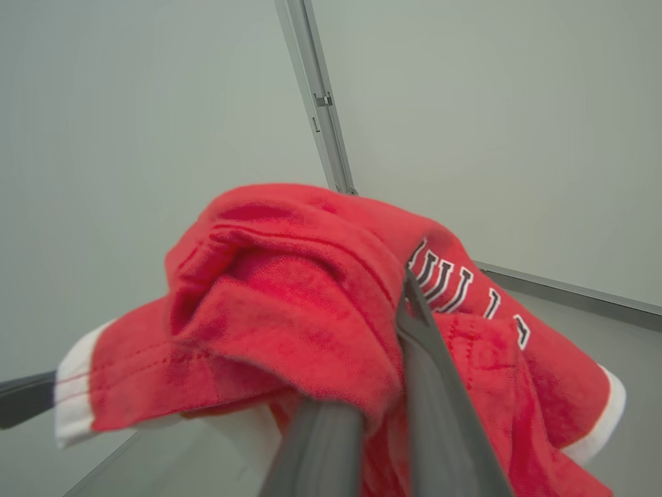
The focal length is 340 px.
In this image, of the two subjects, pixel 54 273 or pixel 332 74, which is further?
pixel 332 74

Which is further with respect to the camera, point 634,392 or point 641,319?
point 641,319

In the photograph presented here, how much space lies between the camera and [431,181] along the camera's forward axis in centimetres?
79.8

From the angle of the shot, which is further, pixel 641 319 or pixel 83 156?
pixel 641 319

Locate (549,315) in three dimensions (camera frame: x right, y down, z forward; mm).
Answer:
(492, 151, 707)

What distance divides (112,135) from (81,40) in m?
0.13

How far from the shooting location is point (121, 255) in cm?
61.1

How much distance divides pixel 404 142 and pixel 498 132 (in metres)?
0.23

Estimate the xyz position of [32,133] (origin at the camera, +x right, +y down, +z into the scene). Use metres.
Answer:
(-0.408, -0.158, 0.499)

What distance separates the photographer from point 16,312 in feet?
1.74

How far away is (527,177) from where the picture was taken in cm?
62.6

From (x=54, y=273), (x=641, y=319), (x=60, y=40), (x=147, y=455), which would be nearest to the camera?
(x=60, y=40)

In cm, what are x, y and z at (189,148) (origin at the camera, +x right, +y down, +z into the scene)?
(-25.6, -18.2, 65.0)

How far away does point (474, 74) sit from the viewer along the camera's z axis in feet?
1.98

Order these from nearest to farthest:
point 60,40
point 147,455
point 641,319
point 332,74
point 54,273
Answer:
point 60,40
point 54,273
point 641,319
point 147,455
point 332,74

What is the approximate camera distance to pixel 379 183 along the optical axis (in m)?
0.93

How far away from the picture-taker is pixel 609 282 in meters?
0.61

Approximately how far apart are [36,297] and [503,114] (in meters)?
0.83

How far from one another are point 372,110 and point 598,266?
60.6cm

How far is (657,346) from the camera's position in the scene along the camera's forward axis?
57.0cm

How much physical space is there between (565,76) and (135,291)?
818 millimetres

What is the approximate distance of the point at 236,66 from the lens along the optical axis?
67.7cm

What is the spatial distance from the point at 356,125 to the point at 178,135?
1.424ft
